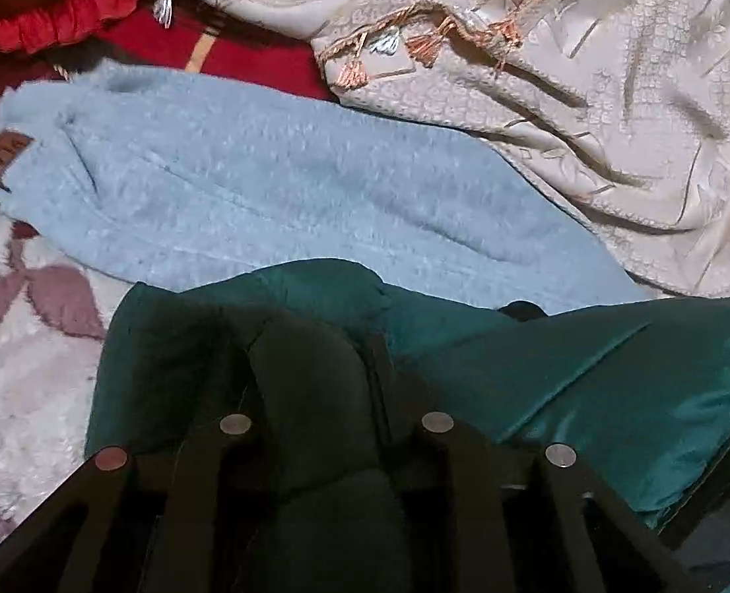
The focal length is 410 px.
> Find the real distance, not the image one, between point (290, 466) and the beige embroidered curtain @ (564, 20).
39.3cm
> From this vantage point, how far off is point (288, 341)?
11.0cm
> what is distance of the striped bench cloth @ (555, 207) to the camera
no striped bench cloth visible
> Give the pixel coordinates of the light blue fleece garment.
(267, 191)
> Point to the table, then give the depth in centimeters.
table not found
